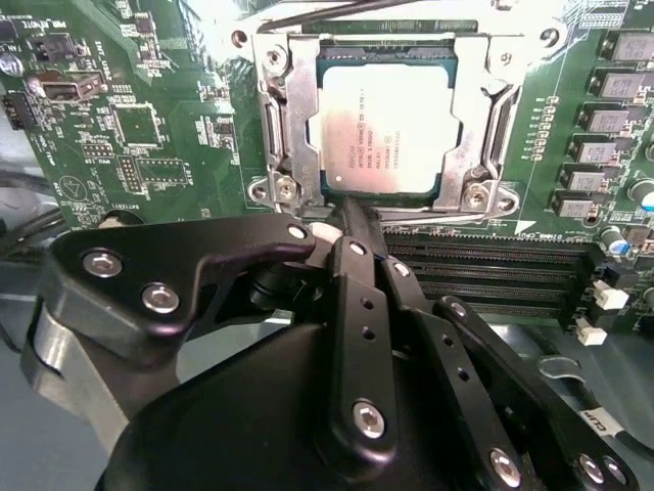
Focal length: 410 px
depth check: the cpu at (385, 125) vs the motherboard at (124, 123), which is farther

the motherboard

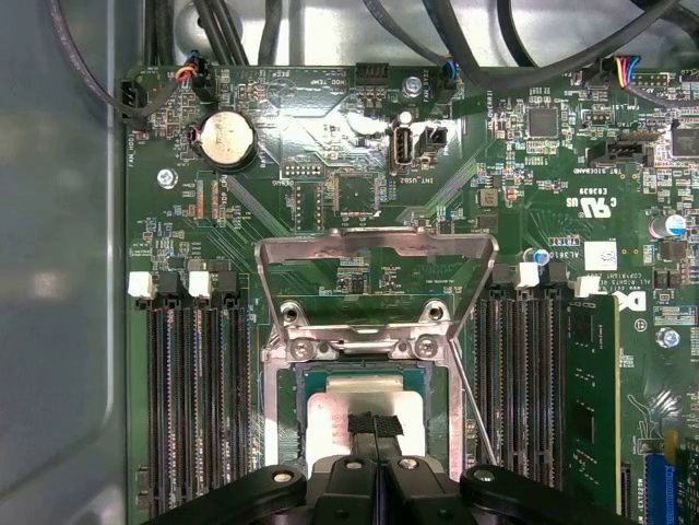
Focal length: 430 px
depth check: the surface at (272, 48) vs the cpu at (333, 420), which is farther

the surface at (272, 48)

